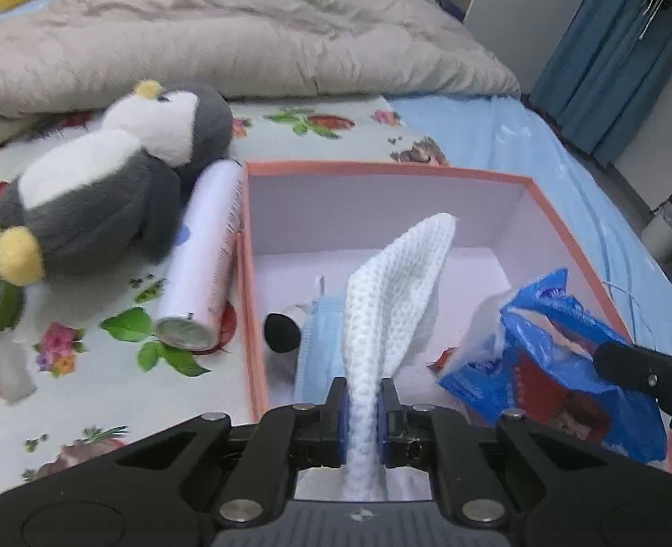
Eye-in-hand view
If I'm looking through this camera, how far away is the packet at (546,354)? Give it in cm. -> 18.9 cm.
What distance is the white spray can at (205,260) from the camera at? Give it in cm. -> 34.5 cm.
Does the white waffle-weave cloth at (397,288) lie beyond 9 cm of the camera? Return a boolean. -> True
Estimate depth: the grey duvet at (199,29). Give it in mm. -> 520 mm.
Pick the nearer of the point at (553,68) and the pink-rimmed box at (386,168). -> The pink-rimmed box at (386,168).
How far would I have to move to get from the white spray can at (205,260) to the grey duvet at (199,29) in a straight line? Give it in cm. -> 41.0 cm.
